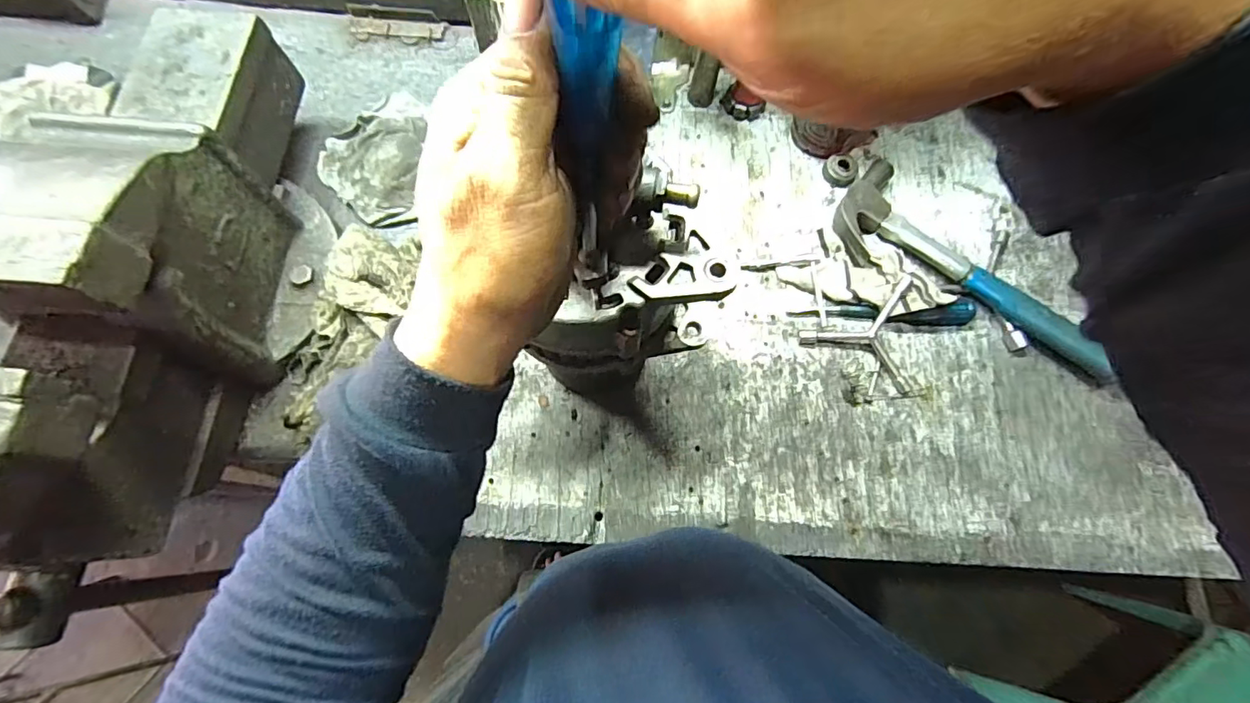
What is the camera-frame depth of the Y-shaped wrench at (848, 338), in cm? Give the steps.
Edges: (904, 273), (903, 395)
Actual size parallel to the image plane ~ 12.7 cm
Size in the image = sqrt((904 - 903)**2 + (395 - 273)**2) = 122 px
Focal length ~ 550 px
Depth = focal length * actual size / size in the image = 550 * 12.7 / 122 = 57.3 cm
